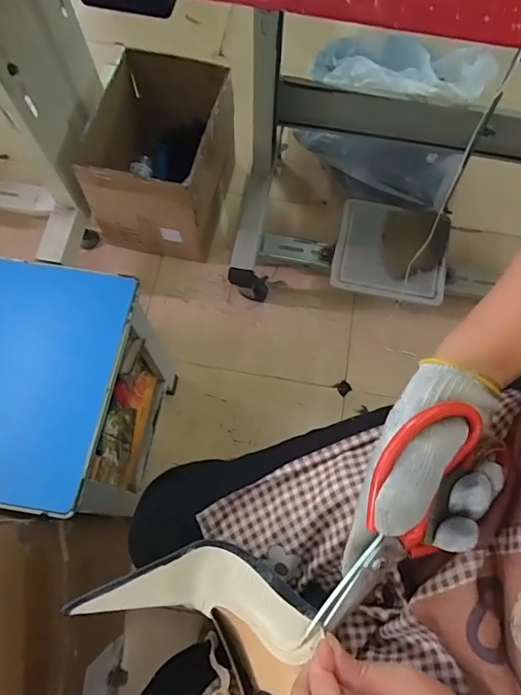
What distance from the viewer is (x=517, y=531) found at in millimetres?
316

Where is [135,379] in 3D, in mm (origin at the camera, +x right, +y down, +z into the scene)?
(-233, 59, 856)

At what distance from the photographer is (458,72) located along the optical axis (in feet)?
3.591

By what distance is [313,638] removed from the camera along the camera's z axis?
30.3cm

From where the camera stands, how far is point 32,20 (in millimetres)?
803

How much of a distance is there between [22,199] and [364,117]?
0.869 metres

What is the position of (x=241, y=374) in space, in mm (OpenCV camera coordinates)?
(-44, 62, 1073)

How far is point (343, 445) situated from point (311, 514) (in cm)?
6.4

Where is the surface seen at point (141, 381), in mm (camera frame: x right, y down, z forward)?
(-234, 66, 903)

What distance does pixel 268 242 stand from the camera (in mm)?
1110

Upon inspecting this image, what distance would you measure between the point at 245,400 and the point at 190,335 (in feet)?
0.657

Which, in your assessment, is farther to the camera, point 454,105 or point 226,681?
point 454,105

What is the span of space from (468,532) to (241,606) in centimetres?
17.2

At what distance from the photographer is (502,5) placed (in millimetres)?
411

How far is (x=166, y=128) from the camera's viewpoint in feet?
3.961

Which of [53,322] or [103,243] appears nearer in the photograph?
[53,322]

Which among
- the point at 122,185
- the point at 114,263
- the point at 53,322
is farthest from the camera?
the point at 114,263

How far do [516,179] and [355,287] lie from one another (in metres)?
0.480

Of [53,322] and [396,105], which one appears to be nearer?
[53,322]

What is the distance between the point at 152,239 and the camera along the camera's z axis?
1.115 m

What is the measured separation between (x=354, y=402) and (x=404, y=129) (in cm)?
62.7

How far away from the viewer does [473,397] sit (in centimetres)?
31.3

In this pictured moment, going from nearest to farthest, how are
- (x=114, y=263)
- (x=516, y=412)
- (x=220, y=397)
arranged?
(x=516, y=412) < (x=220, y=397) < (x=114, y=263)
